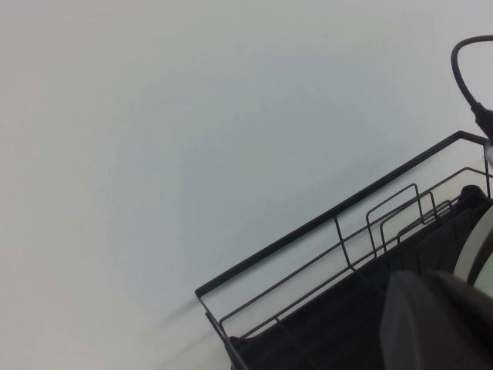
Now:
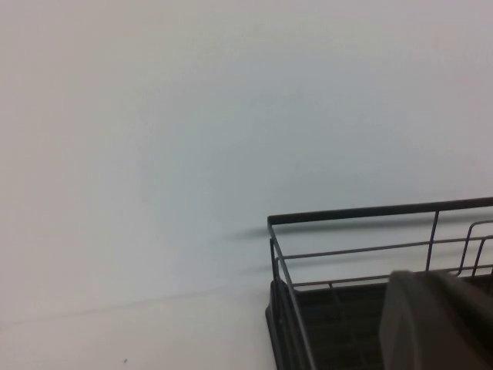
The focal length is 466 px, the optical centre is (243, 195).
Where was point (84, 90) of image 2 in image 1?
out of view
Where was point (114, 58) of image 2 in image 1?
out of view
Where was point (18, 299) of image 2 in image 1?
out of view
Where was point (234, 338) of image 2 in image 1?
out of view
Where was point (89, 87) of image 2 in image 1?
out of view
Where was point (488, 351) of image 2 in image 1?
on the gripper
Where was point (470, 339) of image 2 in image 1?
on the gripper
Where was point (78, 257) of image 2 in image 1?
out of view
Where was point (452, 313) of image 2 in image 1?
on the gripper
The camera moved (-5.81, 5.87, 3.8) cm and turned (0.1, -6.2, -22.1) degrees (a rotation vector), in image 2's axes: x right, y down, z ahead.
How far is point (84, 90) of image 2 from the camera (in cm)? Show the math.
In image 1: out of view, so can't triangulate
Depth by eye ≈ 47.7 cm
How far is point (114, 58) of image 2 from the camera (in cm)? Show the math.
In image 1: out of view, so can't triangulate
Depth by eye ≈ 46.8 cm
